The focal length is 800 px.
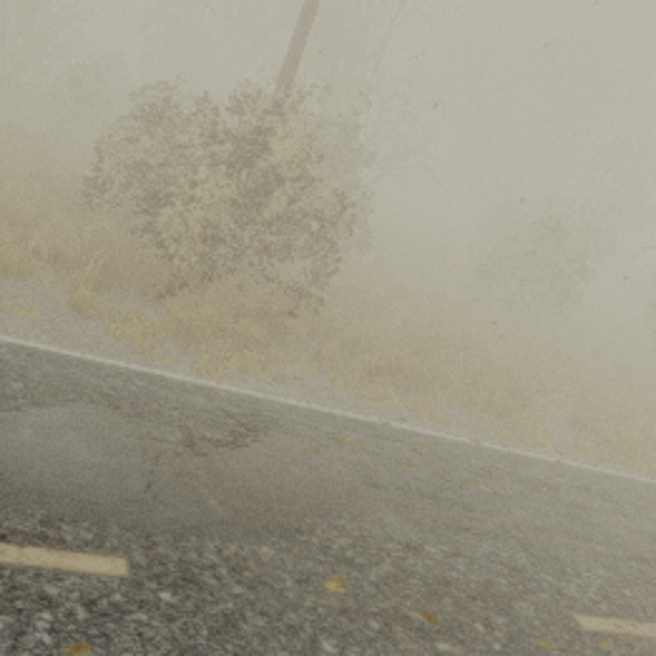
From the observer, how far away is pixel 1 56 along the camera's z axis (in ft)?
96.3

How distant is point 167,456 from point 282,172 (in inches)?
270

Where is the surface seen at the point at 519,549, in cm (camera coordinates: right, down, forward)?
(159, 191, 688)

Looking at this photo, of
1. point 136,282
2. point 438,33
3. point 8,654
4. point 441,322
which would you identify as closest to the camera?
point 8,654

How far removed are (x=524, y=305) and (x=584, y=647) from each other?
18425 mm

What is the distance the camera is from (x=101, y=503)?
4.92 m

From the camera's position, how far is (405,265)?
2319cm

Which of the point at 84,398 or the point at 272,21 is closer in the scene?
the point at 84,398

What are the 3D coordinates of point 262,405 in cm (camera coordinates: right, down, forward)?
(-69, 83, 811)

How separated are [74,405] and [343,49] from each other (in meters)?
20.9

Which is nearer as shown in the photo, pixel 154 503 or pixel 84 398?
pixel 154 503

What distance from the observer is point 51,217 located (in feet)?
43.5

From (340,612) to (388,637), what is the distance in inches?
12.6

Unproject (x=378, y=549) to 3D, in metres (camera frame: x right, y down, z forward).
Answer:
(0.35, 1.65, 5.83)

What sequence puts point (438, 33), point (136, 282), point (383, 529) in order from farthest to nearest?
point (438, 33) → point (136, 282) → point (383, 529)

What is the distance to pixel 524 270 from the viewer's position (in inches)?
906

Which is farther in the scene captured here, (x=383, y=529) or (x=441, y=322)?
(x=441, y=322)

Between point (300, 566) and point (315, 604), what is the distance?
40 centimetres

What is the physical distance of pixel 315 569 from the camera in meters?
5.18

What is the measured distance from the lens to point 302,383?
32.8 feet

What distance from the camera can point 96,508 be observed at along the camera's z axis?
4.83 meters

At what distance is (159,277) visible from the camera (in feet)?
36.7

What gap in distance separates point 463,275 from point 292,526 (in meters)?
19.7
